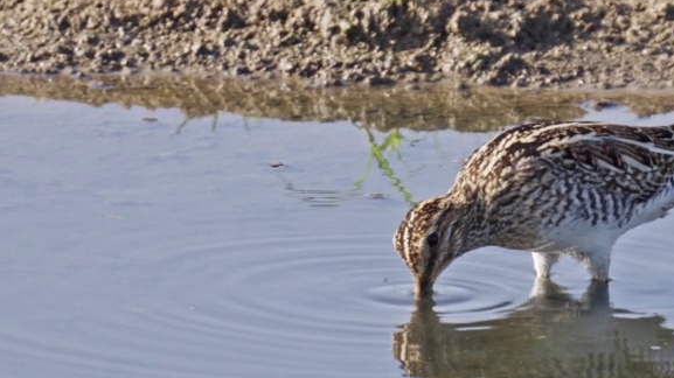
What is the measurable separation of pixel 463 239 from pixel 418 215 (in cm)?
29

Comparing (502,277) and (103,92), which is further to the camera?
(103,92)

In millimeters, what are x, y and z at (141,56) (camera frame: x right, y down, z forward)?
(-970, -660, 10690)

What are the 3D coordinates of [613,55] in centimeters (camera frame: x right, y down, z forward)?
(135, -65, 1037)

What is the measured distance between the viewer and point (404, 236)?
292 inches

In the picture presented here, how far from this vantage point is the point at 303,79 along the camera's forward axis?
10.4m

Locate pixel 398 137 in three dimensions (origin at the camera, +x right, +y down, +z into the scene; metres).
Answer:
(0.28, -0.23, 9.55)

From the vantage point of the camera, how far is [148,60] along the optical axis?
10658 mm

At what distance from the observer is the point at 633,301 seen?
760 centimetres

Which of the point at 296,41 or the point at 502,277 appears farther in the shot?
the point at 296,41

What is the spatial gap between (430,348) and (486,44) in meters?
3.52

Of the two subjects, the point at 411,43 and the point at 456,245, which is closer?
the point at 456,245

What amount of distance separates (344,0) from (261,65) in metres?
0.54

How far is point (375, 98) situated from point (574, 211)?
8.72 feet

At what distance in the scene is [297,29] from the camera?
10606 mm

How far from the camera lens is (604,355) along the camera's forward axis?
7.20 meters

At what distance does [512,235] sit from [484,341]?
0.60 metres

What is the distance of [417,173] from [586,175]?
4.58 ft

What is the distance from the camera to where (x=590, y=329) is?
7.40 m

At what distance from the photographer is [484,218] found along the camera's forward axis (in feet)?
25.3

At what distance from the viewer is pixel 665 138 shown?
26.1ft
